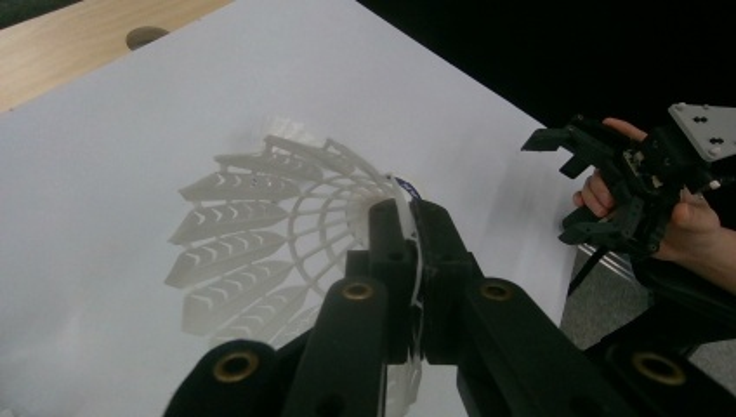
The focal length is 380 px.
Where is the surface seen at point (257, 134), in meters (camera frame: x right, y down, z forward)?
(-0.107, -0.071, 0.363)

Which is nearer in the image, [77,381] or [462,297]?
[462,297]

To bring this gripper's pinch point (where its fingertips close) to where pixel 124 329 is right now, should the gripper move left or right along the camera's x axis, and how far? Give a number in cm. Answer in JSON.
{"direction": "left", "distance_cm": 17.5}

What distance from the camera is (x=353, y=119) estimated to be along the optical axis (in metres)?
0.413

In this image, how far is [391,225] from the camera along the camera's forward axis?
0.333ft

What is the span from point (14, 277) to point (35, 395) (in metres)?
0.078

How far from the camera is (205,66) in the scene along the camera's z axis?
37.9cm

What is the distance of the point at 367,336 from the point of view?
6.0 cm

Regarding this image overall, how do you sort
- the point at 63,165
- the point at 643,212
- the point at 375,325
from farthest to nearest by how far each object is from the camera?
the point at 643,212 > the point at 63,165 > the point at 375,325

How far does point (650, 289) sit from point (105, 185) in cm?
55.5

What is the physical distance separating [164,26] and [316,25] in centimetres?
17.4

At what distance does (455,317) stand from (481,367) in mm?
13

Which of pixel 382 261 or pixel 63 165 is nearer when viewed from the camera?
pixel 382 261

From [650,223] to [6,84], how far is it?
564 millimetres

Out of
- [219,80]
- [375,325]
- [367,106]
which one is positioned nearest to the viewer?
[375,325]

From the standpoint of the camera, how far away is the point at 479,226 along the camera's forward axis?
399 mm

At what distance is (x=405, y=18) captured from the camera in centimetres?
56.8

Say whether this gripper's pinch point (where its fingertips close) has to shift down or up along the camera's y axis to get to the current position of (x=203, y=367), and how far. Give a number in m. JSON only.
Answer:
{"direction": "down", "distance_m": 0.016}

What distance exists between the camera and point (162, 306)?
0.874ft

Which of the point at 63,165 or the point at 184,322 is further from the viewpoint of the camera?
the point at 63,165

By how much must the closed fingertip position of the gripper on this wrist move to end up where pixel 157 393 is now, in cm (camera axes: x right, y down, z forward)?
(-14.7, 11.2, 12.8)

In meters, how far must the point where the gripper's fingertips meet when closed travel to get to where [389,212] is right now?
0.007

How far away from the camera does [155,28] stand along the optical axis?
1.357 feet

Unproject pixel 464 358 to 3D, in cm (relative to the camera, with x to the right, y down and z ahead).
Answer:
(1.9, 3.0, 7.6)

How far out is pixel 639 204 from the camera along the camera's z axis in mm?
320

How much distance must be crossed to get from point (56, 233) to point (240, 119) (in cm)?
17.4

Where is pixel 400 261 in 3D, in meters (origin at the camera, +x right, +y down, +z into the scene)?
(0.007, 0.012, 0.083)
